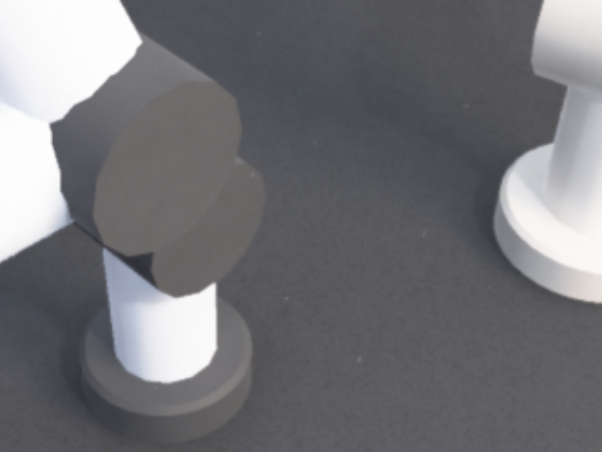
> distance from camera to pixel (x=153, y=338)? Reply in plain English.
66.0 centimetres from the camera.
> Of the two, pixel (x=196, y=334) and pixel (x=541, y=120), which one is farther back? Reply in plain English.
Farther: pixel (x=541, y=120)
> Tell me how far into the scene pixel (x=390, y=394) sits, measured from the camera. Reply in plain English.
Estimated at 73.0 centimetres.
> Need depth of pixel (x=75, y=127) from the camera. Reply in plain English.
Somewhere near 45.5 centimetres.
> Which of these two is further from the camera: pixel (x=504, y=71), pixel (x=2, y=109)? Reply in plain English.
Pixel (x=504, y=71) is further away.
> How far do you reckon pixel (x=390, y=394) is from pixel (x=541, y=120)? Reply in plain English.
Somewhere around 30.9 centimetres.
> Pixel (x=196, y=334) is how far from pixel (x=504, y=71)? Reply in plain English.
About 42.9 centimetres, straight-line.
